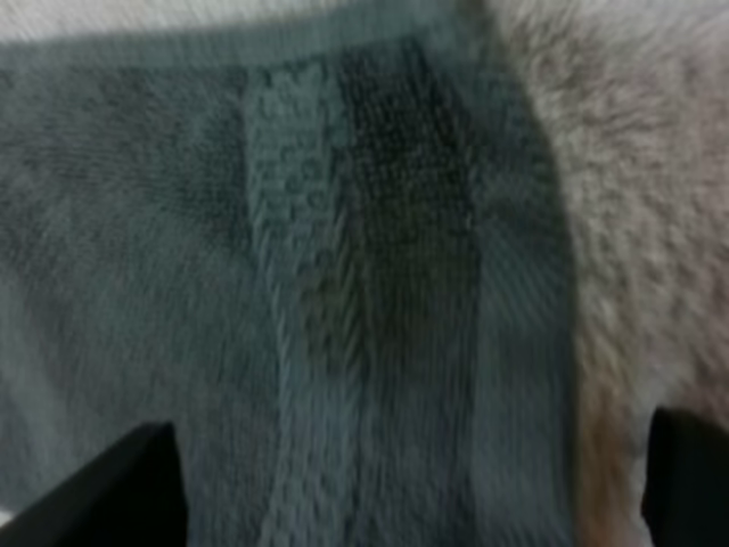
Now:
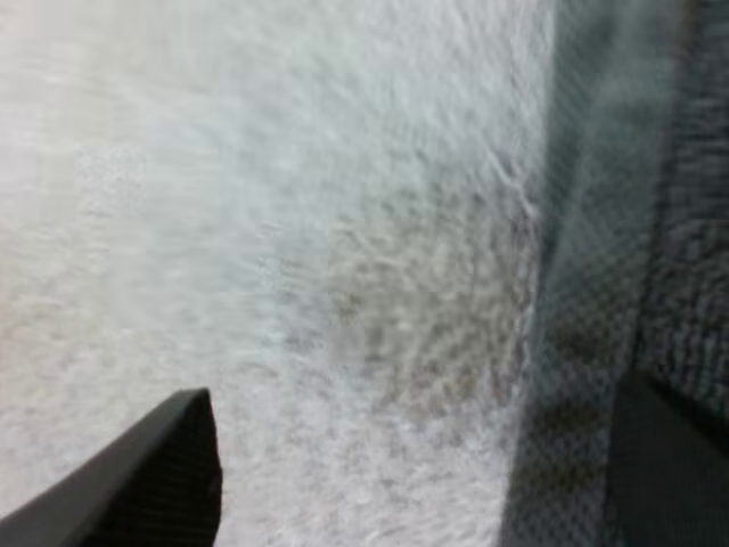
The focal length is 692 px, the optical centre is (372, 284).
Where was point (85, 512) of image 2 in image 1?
on the gripper
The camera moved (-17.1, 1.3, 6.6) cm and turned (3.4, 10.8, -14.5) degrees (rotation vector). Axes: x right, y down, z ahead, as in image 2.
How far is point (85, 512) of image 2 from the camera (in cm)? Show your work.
Match in image 1: it moves with the camera, so can't triangulate
Depth by eye ≈ 7.4 cm
